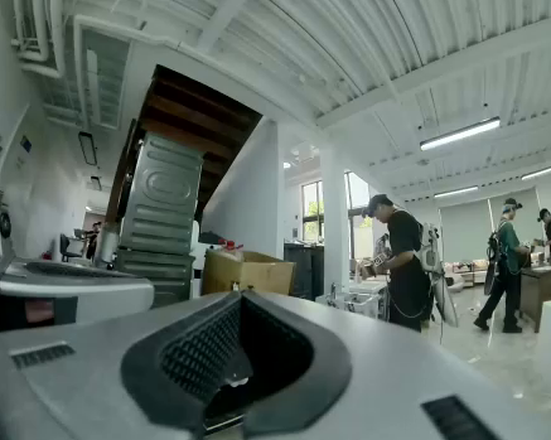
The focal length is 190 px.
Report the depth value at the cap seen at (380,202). approx. 65 inches
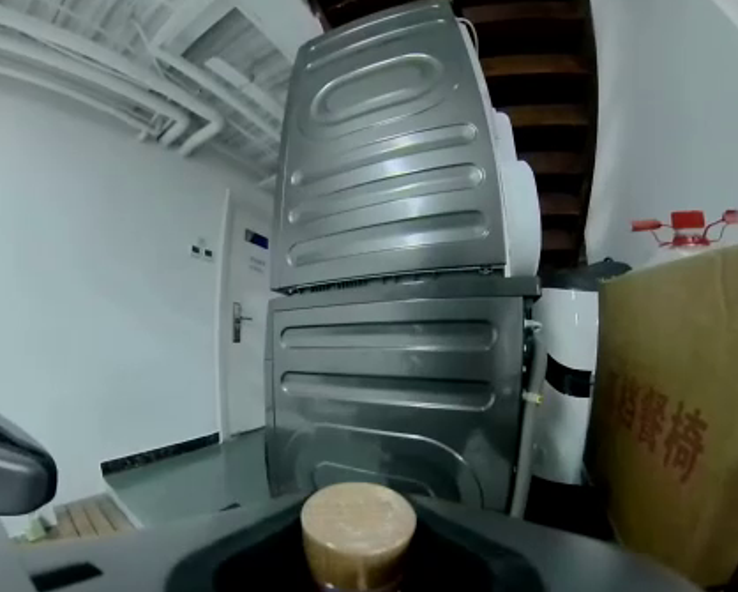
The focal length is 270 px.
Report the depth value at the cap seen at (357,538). approx. 2 inches
